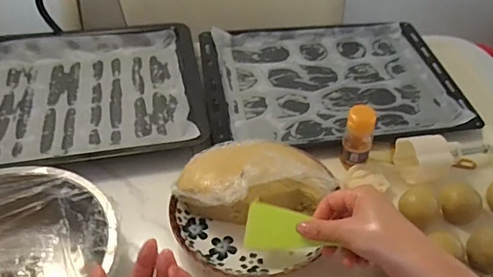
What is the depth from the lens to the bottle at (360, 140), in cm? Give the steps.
Opposite edges: (361, 104), (349, 168)
True span across the line of sight ≈ 8.5 cm
Apparent span = √((361 − 349)² + (168 − 104)²) = 65 px
Focal length ≈ 440 px
Distance = focal length × true span ÷ apparent span = 440 × 8.5 ÷ 65 = 57.5 cm
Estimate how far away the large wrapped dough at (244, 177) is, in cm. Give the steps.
Opposite edges: (173, 193), (328, 170)
True span across the line of sight ≈ 18.6 cm
Apparent span = √((328 − 173)² + (193 − 170)²) = 157 px
Distance = focal length × true span ÷ apparent span = 440 × 18.6 ÷ 157 = 52.1 cm
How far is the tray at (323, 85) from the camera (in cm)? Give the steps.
Opposite edges: (210, 121), (476, 110)
True span across the line of sight ≈ 43.9 cm
Apparent span = √((476 − 210)² + (121 − 110)²) = 266 px
Distance = focal length × true span ÷ apparent span = 440 × 43.9 ÷ 266 = 72.6 cm
